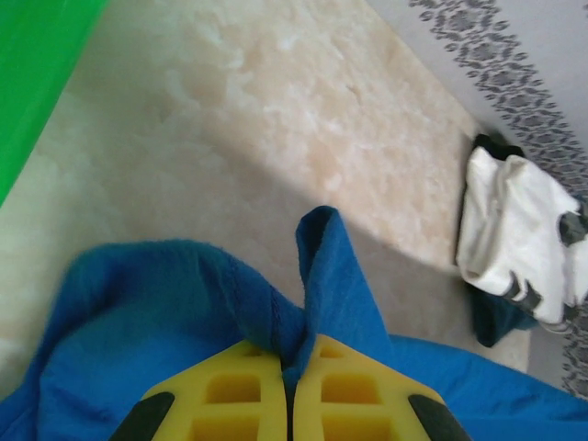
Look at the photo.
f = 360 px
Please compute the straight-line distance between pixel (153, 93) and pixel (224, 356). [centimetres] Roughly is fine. About 23 centimetres
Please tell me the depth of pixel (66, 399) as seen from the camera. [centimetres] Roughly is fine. About 18 centimetres
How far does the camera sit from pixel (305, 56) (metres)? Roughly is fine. About 0.34 metres
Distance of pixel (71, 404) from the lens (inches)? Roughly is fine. About 7 inches
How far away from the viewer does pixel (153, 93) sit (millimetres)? About 253 millimetres
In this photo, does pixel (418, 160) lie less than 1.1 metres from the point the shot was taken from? Yes
